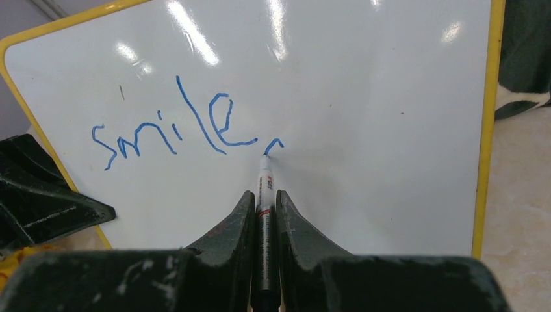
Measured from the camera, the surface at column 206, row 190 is 24.1 centimeters away.
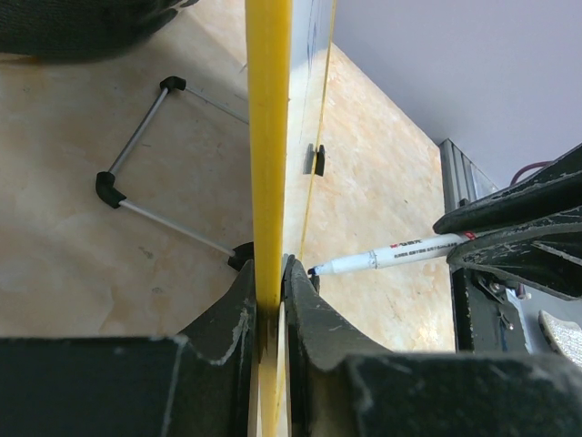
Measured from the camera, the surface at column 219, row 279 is 27.0 centimeters away.
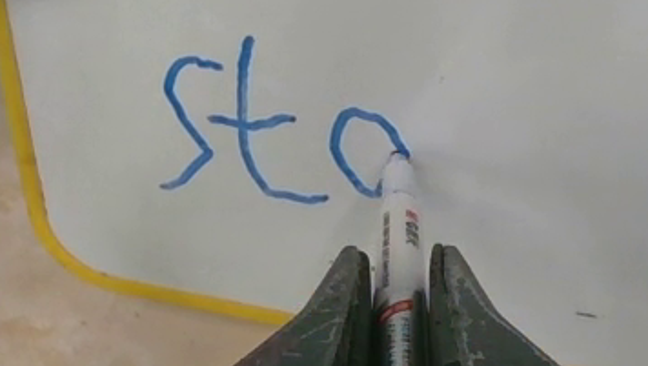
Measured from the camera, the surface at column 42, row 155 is 25.2 centimeters away.
